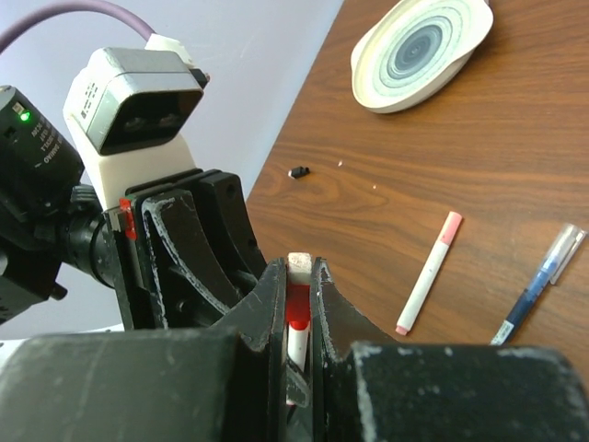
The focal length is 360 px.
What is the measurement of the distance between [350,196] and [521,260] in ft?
0.740

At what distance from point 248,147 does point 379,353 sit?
69.2 centimetres

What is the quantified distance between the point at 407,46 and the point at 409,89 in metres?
0.077

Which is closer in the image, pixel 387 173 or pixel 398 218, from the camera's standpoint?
pixel 398 218

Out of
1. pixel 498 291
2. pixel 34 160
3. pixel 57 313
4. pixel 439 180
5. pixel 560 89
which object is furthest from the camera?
pixel 57 313

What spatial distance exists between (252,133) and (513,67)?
18.08 inches

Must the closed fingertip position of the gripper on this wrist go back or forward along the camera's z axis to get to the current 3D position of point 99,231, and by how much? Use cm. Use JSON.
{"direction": "forward", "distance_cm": 6.0}

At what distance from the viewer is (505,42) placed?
369mm

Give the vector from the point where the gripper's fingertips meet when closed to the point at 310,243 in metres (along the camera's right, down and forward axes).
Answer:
(0.013, 0.005, 0.346)

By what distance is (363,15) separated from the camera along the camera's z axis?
616mm

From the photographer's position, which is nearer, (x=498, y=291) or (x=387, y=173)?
(x=498, y=291)

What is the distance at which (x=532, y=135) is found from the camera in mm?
312

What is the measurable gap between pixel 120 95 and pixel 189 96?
3.3cm

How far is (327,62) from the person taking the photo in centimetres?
65.2

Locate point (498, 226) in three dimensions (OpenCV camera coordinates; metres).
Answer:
(0.168, 0.000, 0.306)

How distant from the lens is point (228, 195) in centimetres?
19.7

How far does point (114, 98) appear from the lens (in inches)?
5.31

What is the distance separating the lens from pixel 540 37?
34.0 centimetres

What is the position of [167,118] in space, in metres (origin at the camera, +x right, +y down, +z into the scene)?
(-0.061, -0.049, 0.164)

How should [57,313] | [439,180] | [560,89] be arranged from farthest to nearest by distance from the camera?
[57,313] → [439,180] → [560,89]

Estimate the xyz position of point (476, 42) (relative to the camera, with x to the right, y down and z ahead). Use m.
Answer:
(0.179, -0.188, 0.366)

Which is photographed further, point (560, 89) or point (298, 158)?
point (298, 158)

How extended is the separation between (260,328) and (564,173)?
300mm

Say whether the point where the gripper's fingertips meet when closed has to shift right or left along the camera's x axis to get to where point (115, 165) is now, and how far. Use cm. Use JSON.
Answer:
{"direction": "left", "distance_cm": 8.3}

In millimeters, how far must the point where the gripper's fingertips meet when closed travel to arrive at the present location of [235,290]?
46

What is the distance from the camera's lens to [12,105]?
17.7 cm

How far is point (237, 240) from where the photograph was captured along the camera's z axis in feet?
0.644
